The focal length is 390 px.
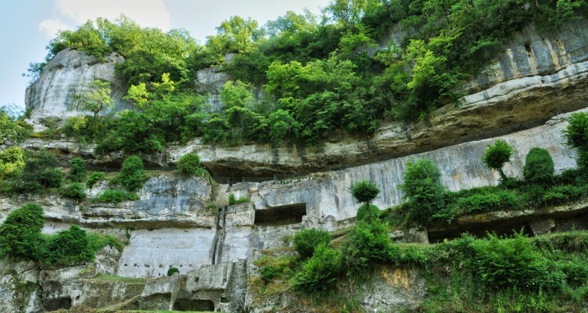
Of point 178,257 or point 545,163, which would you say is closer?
point 545,163

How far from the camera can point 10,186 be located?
23203mm

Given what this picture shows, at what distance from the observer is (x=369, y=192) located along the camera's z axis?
1947 centimetres

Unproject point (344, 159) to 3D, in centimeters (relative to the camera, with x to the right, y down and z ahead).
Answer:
(358, 20, 2716)

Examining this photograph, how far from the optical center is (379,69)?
3166 cm

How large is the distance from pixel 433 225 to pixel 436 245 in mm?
3485

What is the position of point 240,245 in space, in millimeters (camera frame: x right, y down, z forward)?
(-3177, 5323, 23031)

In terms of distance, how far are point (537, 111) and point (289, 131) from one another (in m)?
15.4

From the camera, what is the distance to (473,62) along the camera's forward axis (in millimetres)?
23734

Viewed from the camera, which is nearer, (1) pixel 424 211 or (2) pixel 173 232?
(1) pixel 424 211

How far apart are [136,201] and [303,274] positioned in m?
14.3

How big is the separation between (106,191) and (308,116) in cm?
1419

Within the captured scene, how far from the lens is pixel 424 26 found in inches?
1174

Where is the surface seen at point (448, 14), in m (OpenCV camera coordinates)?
(10.70, -9.88, 26.72)

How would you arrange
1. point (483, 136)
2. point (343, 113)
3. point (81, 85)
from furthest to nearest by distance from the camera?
1. point (81, 85)
2. point (343, 113)
3. point (483, 136)

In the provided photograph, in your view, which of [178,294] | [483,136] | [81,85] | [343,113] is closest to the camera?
[178,294]

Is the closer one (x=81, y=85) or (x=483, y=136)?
(x=483, y=136)

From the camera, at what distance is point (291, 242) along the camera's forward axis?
20906 mm

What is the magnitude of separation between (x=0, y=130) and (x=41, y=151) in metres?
4.55

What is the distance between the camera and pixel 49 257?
1903cm

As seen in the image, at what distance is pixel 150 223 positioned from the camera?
78.1ft

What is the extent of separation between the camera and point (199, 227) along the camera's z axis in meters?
24.1

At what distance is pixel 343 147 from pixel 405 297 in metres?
15.2
